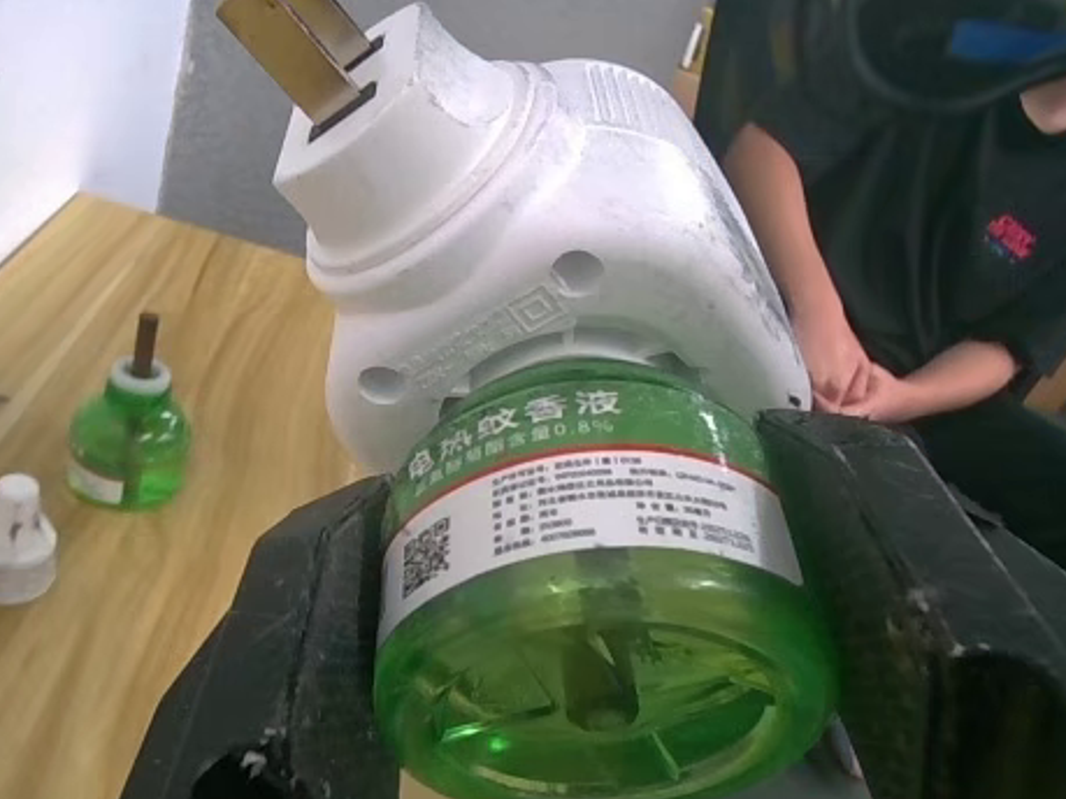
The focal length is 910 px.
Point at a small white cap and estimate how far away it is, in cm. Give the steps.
Pixel: (8, 540)
Edge pixels: (10, 474), (10, 605)
Apparent size = 605 - 474 = 131 px
True size ≈ 4.1 cm
Depth = focal length · true size / apparent size = 910 · 4.1 / 131 = 28.5 cm
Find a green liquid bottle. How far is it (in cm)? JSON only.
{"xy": [591, 614], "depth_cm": 7.1}
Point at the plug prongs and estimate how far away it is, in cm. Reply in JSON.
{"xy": [298, 26], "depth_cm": 10.0}
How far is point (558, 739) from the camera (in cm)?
8.5
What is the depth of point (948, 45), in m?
0.299
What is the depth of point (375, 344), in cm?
10.3
